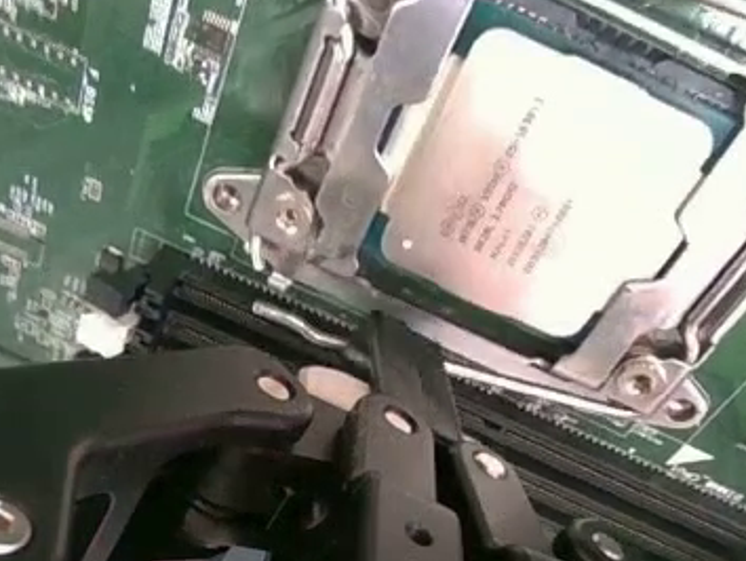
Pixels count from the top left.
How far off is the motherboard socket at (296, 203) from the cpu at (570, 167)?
Around 4.6 centimetres.
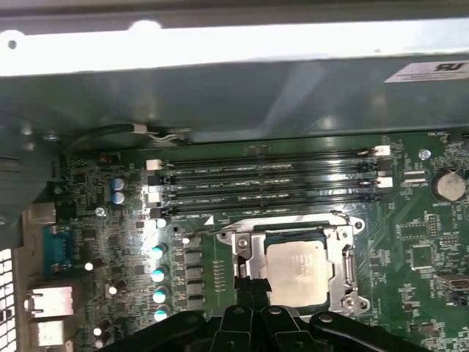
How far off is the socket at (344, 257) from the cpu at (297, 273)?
Around 3.5 centimetres.
